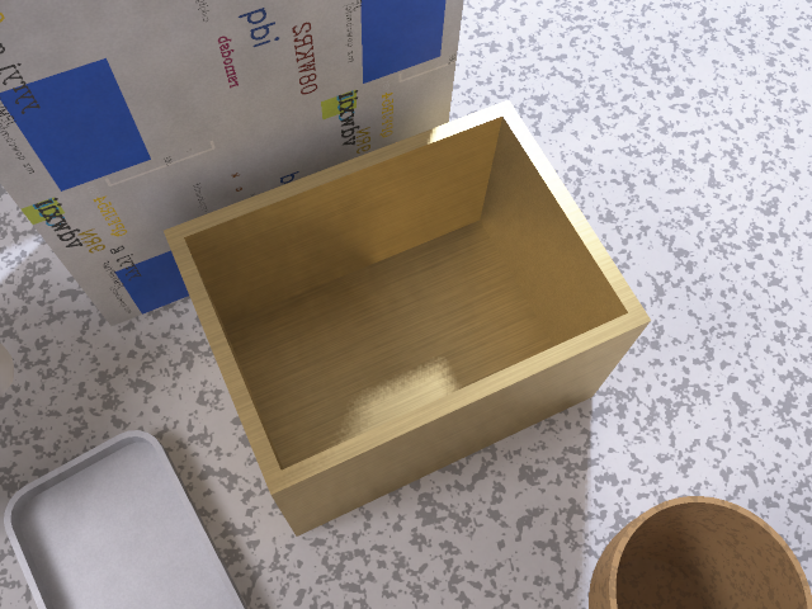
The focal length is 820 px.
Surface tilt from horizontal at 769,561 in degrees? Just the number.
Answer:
88
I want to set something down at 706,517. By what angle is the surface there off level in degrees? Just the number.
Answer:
88
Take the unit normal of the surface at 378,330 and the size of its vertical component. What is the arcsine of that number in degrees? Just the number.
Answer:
90
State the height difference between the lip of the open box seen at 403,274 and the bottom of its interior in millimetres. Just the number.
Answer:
72
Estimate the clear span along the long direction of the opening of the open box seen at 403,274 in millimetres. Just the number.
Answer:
117
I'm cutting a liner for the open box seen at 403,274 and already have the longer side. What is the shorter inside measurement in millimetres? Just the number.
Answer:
83
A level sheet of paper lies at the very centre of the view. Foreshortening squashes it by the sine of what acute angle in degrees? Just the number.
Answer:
66
